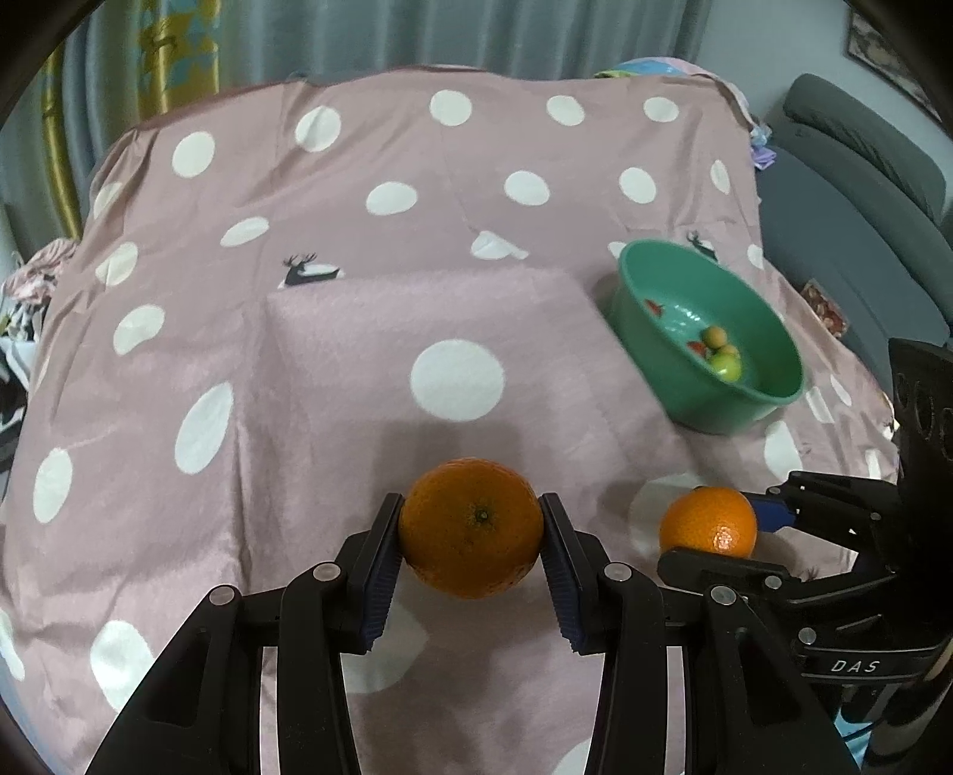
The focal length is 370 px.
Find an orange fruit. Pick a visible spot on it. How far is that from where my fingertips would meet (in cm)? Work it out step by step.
Where the fingertips would meet: pixel (472, 503), depth ≈ 13.1 cm
Orange fruit: pixel (471, 517), depth ≈ 9.2 cm
Ahead = object depth − fingertip depth = 9.2 − 13.1 = -3.9 cm
Right of the fingertips ≈ 0.0 cm
Down from the fingertips ≈ -0.6 cm
Total distance = √(ahead² + right² + down²) = √((-3.9)² + 0.0² + (-0.6)²) = 3.9 cm
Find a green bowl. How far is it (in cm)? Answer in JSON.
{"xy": [700, 294], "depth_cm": 34.4}
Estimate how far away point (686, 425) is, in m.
0.27
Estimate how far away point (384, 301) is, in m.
0.29
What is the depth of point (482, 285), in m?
0.31
